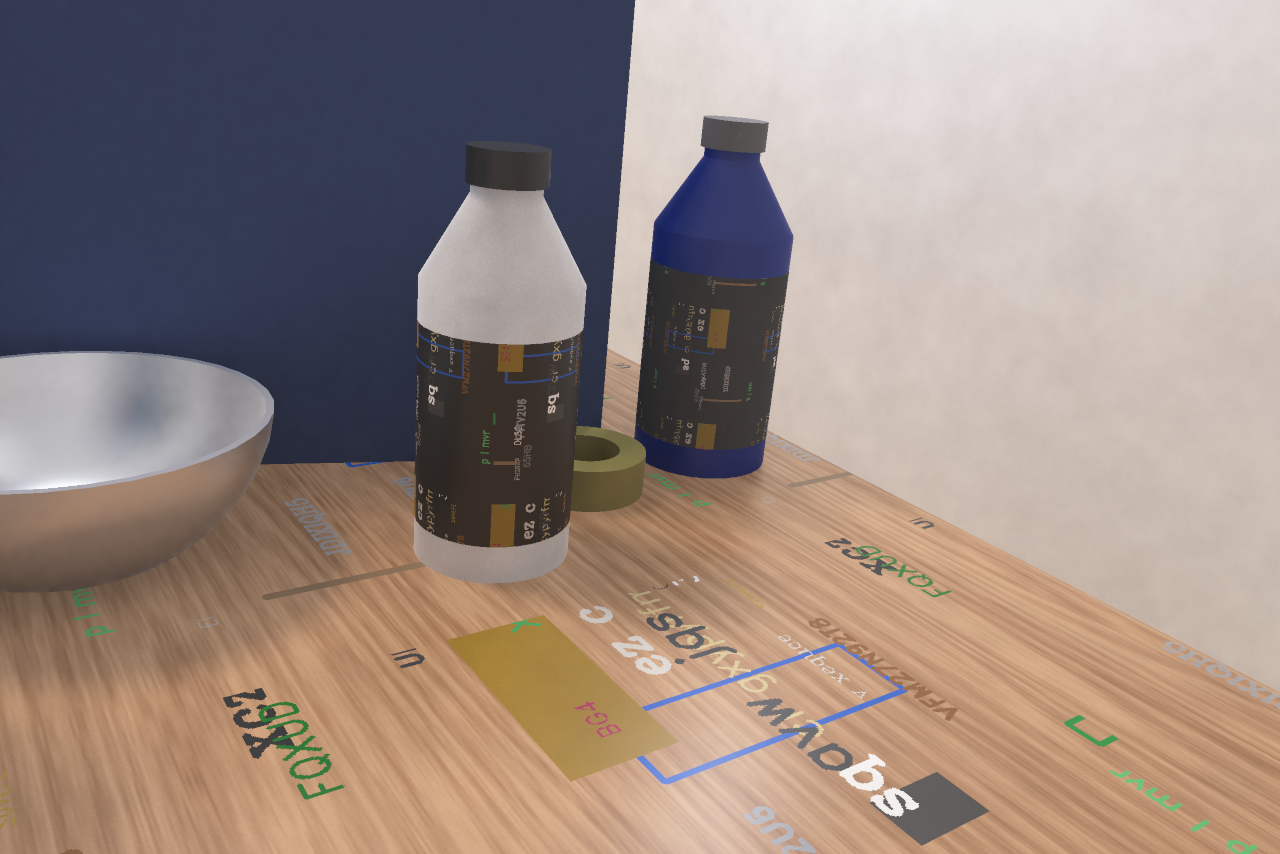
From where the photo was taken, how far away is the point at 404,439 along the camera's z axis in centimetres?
49.8

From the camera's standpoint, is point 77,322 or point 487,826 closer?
point 487,826

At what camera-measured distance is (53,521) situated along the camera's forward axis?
323mm

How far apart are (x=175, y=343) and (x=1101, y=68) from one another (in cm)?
54.8

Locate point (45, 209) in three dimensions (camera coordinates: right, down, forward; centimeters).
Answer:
(-23.6, -8.6, 42.5)

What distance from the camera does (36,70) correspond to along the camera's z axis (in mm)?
407

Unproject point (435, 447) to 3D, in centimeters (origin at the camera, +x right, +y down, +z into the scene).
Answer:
(-7.4, 0.7, 38.9)

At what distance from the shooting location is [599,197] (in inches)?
18.97

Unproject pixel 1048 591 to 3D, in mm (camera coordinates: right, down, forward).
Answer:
(166, 67, 435)

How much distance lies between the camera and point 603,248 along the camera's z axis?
0.49 m

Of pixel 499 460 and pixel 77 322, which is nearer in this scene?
pixel 499 460

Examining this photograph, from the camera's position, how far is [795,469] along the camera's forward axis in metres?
0.54

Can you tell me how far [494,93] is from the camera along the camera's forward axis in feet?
1.49

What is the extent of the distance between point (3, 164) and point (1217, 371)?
618 millimetres

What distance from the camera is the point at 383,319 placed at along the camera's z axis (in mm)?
476

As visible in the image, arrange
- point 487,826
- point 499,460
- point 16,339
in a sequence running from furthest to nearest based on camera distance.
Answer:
point 16,339
point 499,460
point 487,826

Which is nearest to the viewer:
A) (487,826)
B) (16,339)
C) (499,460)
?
(487,826)

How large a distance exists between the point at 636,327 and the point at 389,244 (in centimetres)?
64.3

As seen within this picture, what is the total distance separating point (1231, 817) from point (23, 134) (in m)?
0.48

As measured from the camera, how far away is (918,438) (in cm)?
80.8

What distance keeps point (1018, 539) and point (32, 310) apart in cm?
61.0

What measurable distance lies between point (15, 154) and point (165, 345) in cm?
9.1

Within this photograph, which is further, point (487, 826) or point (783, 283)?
point (783, 283)
